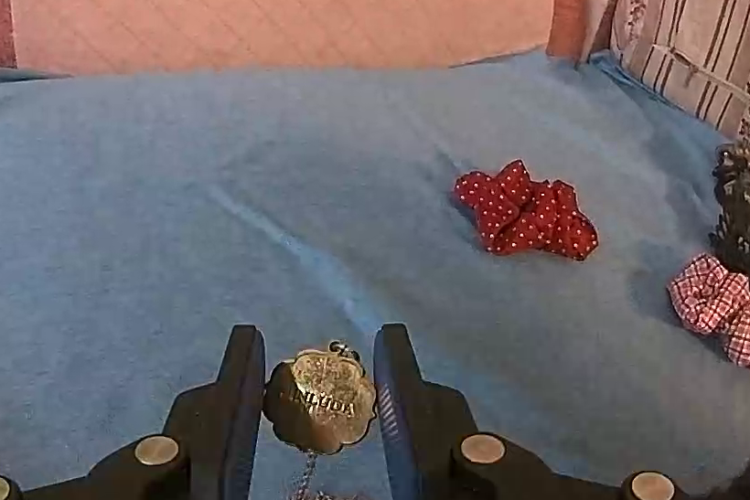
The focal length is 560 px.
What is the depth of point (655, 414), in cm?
25.0
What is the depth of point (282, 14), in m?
0.53
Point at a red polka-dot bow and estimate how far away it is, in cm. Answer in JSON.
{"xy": [519, 210], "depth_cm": 34.4}
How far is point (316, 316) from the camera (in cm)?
27.7
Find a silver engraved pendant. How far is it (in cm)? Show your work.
Position in the image: (322, 392)
Edge pixels: (273, 426), (368, 375)
Apparent size = sqrt((368 - 273)^2 + (426 - 375)^2) = 108 px
Physical size ≈ 2.2 cm
Distance from the camera = focal length * physical size / apparent size = 560 * 2.2 / 108 = 11.4 cm
